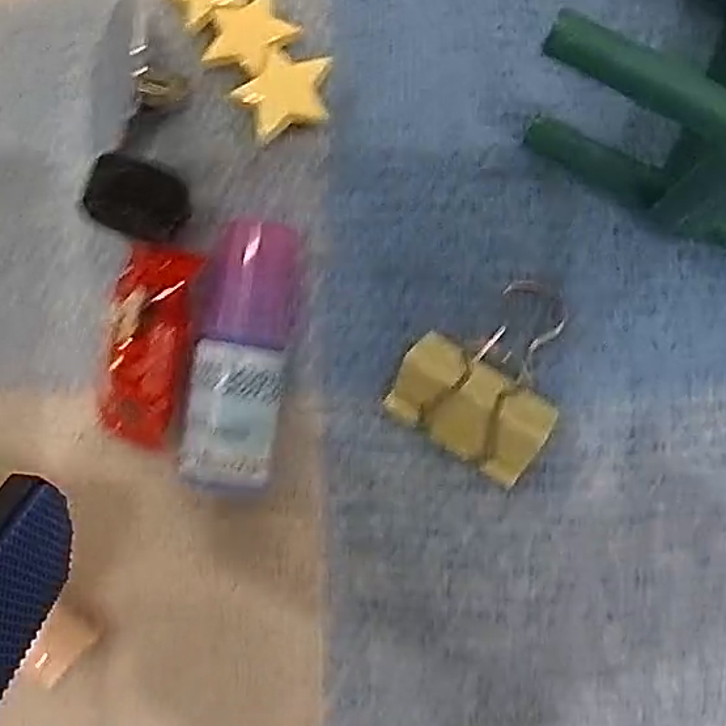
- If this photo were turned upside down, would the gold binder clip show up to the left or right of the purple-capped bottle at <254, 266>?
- Left.
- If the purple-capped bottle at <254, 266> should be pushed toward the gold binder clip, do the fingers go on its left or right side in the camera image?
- Left.
